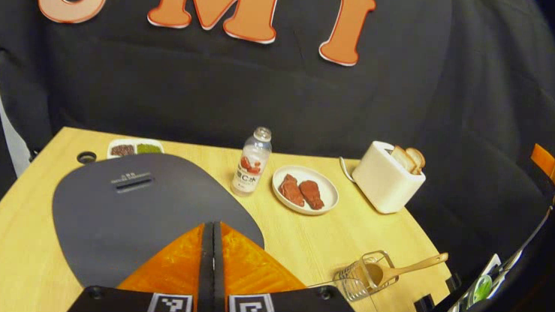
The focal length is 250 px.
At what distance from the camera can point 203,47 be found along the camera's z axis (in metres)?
0.566

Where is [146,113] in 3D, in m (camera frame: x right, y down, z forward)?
(-0.408, -0.148, 0.657)

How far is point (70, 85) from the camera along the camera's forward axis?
20.94 inches

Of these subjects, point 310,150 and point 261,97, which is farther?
point 310,150

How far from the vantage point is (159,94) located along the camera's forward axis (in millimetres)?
626

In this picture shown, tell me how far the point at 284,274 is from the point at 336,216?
1.983ft

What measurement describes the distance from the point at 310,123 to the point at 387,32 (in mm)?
454

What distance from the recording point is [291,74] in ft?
2.231

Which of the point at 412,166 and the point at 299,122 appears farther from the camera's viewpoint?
the point at 299,122

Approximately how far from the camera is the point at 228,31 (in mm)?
550

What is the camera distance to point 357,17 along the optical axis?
60.2 cm

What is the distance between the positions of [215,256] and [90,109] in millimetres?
800

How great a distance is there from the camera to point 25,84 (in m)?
0.483

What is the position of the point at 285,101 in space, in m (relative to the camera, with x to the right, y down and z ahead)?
(0.028, -0.189, 0.732)

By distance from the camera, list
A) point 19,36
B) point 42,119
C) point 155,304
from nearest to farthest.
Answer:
1. point 155,304
2. point 19,36
3. point 42,119

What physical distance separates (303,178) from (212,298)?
673 millimetres

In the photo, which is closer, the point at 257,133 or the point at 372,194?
the point at 257,133

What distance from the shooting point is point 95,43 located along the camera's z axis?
0.470 m

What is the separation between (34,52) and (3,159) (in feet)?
1.813

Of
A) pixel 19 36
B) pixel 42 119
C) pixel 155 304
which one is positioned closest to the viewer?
pixel 155 304

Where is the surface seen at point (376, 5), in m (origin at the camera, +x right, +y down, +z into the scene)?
(0.366, -0.510, 0.584)

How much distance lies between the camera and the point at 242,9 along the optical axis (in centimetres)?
51.9

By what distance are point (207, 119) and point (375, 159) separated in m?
0.548
